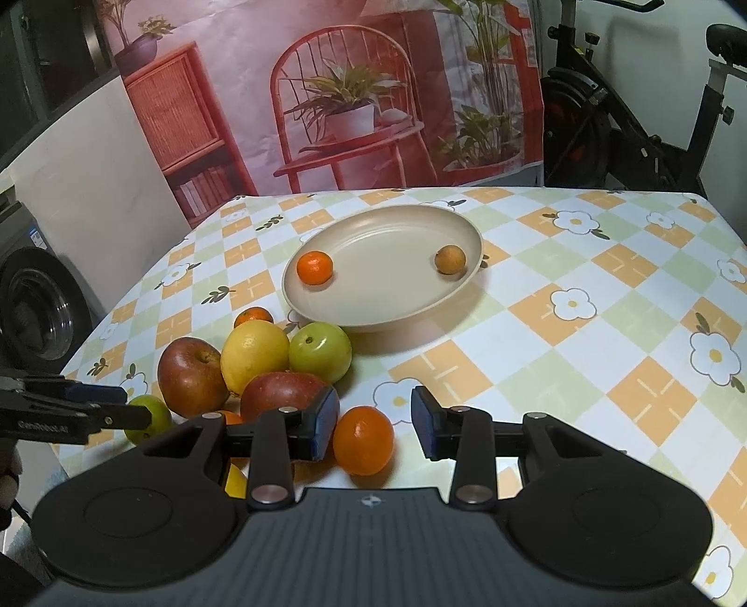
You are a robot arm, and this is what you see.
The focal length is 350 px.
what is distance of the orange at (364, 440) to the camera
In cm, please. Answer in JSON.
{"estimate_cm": 19}
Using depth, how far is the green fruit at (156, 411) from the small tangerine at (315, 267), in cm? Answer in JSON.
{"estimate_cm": 20}
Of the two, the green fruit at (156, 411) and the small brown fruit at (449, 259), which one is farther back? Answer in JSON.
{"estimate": "small brown fruit"}
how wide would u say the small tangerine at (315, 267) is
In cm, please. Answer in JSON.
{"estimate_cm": 4}
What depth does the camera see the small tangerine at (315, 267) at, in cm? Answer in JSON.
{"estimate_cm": 34}
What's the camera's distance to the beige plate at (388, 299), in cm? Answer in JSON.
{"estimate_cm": 31}
